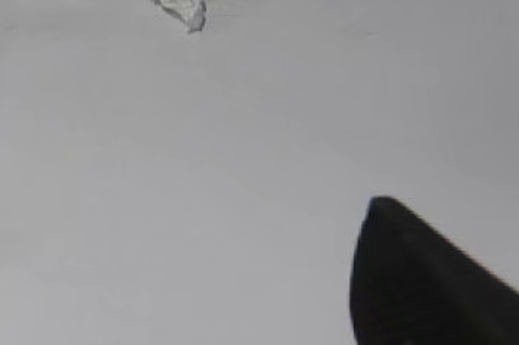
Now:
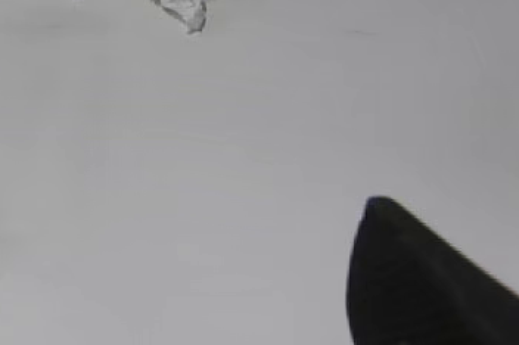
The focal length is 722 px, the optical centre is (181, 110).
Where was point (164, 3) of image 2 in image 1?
[164, 3]
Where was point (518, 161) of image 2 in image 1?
[516, 161]
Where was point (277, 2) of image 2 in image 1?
[277, 2]
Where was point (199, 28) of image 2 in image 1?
[199, 28]
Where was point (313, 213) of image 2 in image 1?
[312, 212]
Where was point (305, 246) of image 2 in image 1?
[304, 246]
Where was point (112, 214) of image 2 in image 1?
[112, 213]
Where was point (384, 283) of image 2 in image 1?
on the gripper
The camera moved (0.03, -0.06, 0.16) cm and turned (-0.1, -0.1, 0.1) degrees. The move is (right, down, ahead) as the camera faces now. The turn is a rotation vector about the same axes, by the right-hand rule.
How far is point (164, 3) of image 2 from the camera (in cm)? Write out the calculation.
In image 1: (164, 3)
Lens distortion: small
With the camera's turn undone = (164, 3) rotated by (0.1, 0.1, -0.1) degrees = (165, 2)
Disparity in x = 165 - 164 = 1 px, too small to triangulate
Estimated depth: about 45.4 cm
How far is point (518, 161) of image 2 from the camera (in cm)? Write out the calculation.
In image 1: (516, 161)
Lens distortion: small
With the camera's turn undone = (516, 161) rotated by (0.1, 0.1, -0.1) degrees = (518, 159)
Disparity in y = 159 - 161 = -2 px, too small to triangulate
Estimated depth: about 40.0 cm
